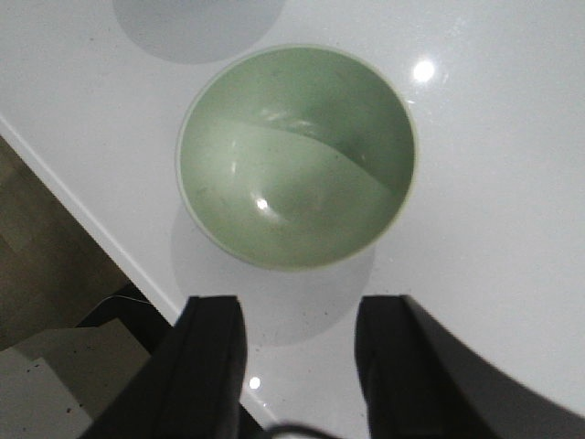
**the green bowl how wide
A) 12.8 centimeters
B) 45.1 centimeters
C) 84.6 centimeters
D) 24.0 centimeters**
A

